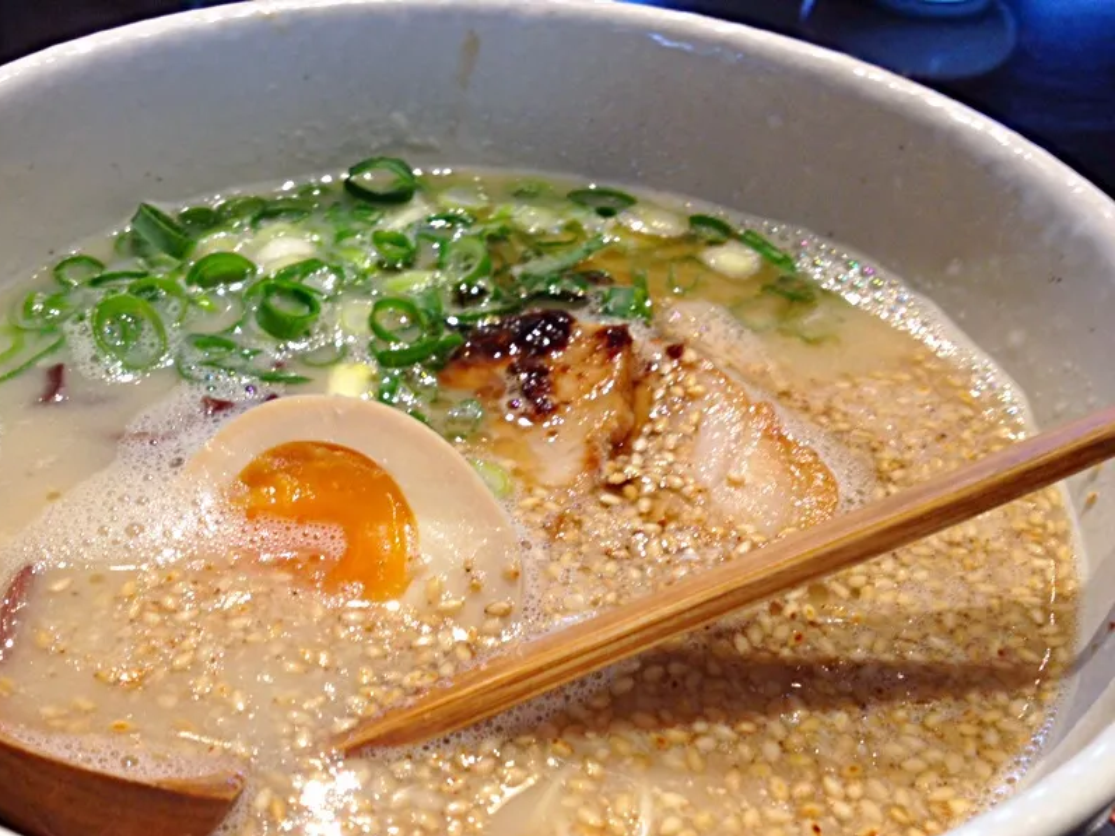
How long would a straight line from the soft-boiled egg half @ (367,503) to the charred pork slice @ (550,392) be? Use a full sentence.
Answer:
In the real scene, the soft-boiled egg half @ (367,503) and the charred pork slice @ (550,392) are separated by 0.039 metres, point to point.
